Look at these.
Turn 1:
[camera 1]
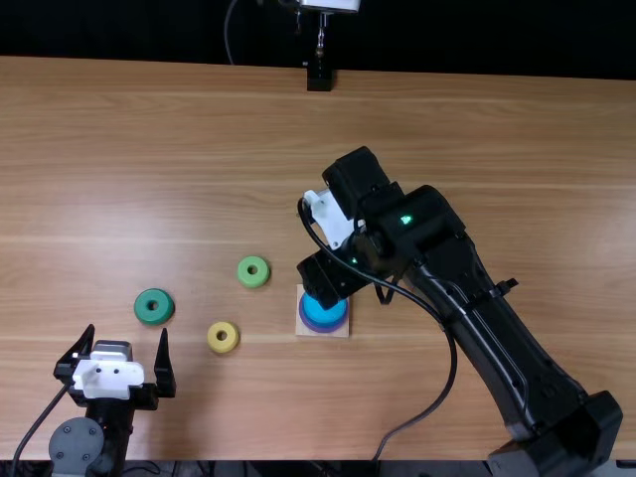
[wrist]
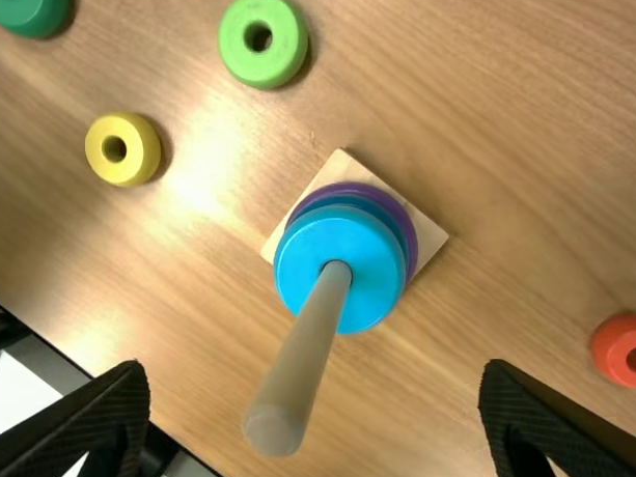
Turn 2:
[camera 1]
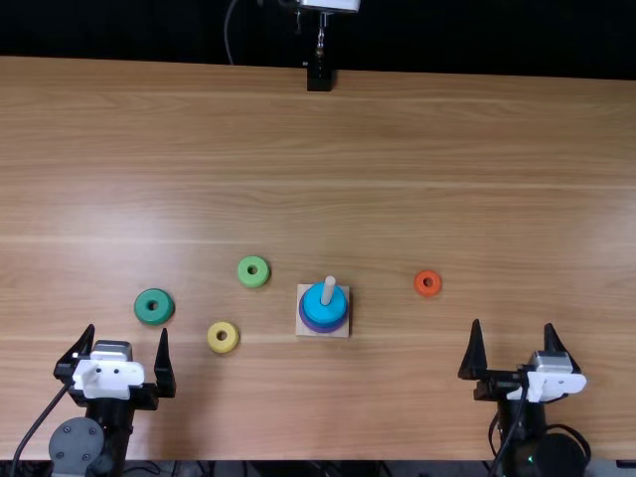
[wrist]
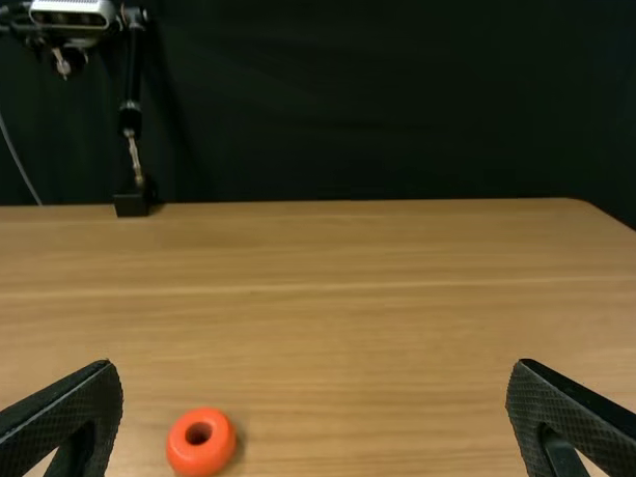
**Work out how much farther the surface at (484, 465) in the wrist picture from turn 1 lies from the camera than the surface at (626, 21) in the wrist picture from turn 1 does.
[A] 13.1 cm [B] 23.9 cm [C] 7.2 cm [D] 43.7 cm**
C

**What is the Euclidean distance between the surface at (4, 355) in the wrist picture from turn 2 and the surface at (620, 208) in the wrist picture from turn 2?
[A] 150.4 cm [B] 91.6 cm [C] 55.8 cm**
B

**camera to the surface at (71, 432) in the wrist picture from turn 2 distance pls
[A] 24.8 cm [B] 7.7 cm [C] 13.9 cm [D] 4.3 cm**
B

